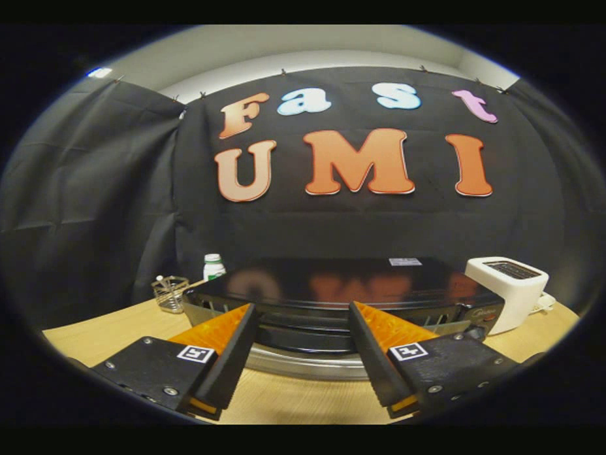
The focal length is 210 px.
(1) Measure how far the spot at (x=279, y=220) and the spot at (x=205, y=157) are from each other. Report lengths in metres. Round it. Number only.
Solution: 0.56
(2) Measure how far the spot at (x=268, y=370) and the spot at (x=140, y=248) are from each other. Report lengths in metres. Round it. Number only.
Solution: 1.07
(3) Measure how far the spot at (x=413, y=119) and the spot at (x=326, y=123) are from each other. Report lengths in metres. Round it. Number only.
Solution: 0.35
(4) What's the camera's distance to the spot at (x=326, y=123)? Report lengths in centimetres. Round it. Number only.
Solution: 75
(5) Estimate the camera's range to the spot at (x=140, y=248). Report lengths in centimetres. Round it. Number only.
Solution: 89
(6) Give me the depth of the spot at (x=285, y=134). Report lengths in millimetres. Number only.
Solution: 805
